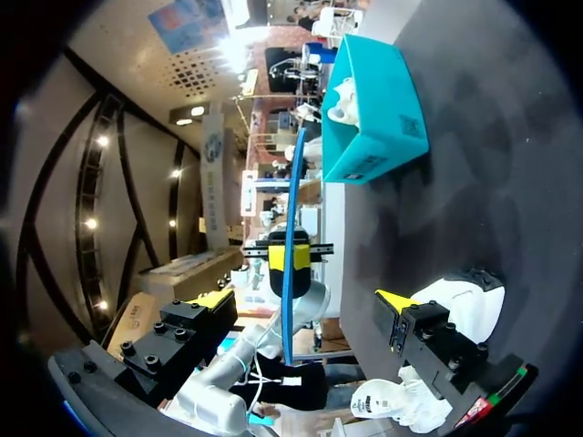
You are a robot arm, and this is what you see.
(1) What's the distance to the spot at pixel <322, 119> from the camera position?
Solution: Maybe 0.618 meters.
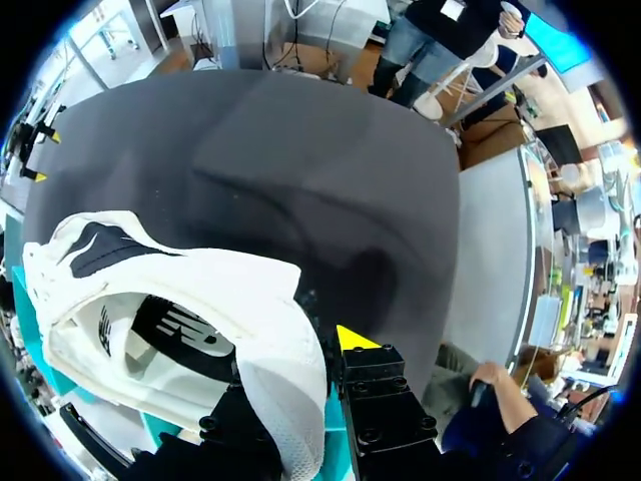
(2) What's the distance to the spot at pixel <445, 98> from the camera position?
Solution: Maybe 1.390 meters.
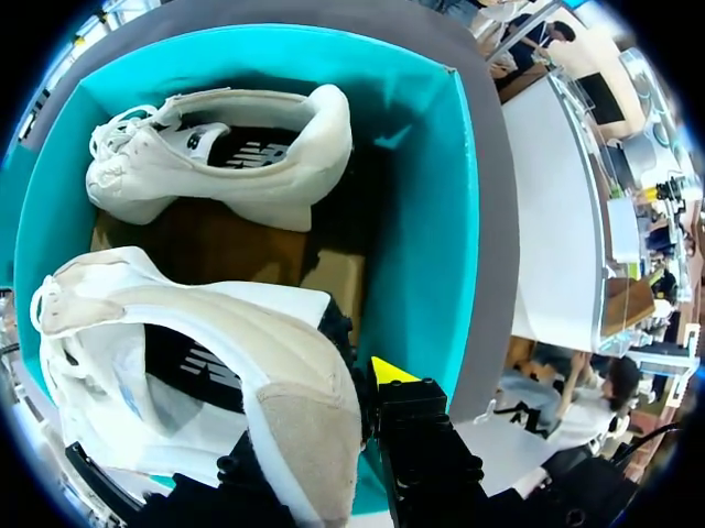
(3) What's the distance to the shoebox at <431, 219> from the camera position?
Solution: Maybe 0.133 meters.
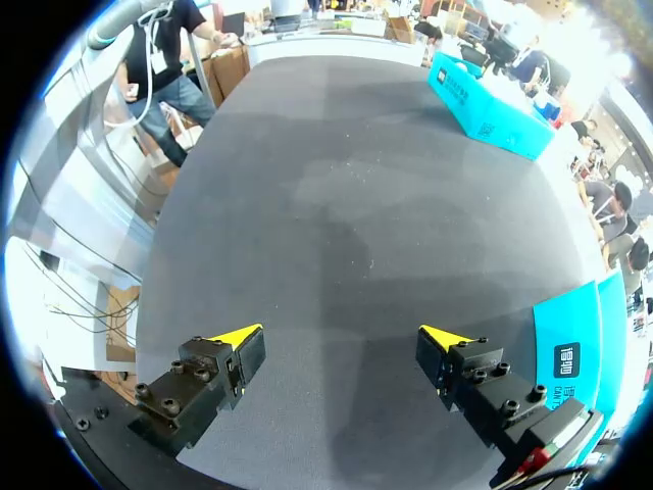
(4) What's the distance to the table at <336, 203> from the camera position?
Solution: Maybe 0.300 meters.
